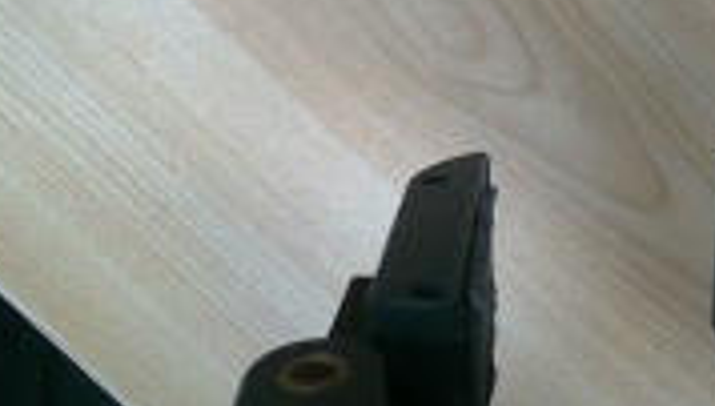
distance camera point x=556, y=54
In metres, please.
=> Its depth is about 0.176 metres.
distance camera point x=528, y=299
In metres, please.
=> Its depth is about 0.186 metres.
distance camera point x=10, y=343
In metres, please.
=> Its depth is about 0.301 metres.
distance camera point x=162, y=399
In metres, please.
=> Its depth is about 0.212 metres.
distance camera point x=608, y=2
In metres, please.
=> Its depth is about 0.172 metres.
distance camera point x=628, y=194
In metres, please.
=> Its depth is about 0.177 metres.
